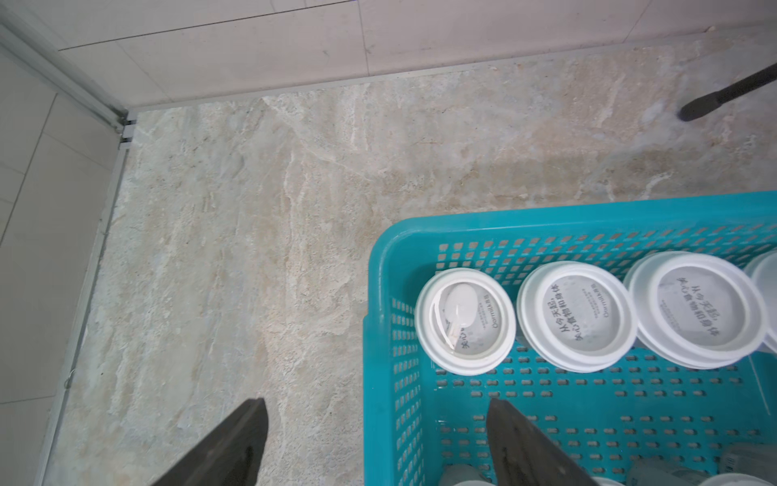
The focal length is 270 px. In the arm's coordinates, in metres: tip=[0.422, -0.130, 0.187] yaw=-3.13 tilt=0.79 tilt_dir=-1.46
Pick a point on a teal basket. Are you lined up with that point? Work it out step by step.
Teal basket: pixel (648, 407)
Where the gripper would land if it went straight down: (391, 382)
Gap right in the picture ≈ 0.208 m
Gap up in the picture ≈ -0.026 m
Picture right, in the arm's axes = (cos(yaw), sin(yaw)) = (cos(-3.13), sin(-3.13)) = (-1.000, -0.012)
Picture up, in the arm's axes = (-sin(yaw), cos(yaw)) = (0.012, -1.000)
Move = gap right × picture right + gap up × picture up = 0.208 × (-1.000, -0.012) + (-0.026) × (0.012, -1.000) = (-0.208, 0.024) m
Target = tip + move = (0.422, -0.130) + (-0.208, 0.024) = (0.214, -0.106) m
Length of the move = √((-0.208)² + 0.024²) = 0.209 m
Lined up (within 0.02 m)? 0.209 ≥ 0.02, so no
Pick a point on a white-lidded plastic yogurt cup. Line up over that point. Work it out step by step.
White-lidded plastic yogurt cup: pixel (573, 302)
Where the gripper would land if it went straight down: (391, 382)
Gap right in the picture ≈ 0.129 m
Gap up in the picture ≈ 0.047 m
Picture right, in the arm's axes = (cos(yaw), sin(yaw)) = (cos(-3.13), sin(-3.13)) = (-1.000, -0.012)
Picture up, in the arm's axes = (-sin(yaw), cos(yaw)) = (0.012, -1.000)
Move = gap right × picture right + gap up × picture up = 0.129 × (-1.000, -0.012) + 0.047 × (0.012, -1.000) = (-0.128, -0.049) m
Target = tip + move = (0.422, -0.130) + (-0.128, -0.049) = (0.294, -0.179) m
Length of the move = √((-0.128)² + (-0.049)²) = 0.137 m
Lined up before the move (within 0.02 m)? 0.137 ≥ 0.02, so no
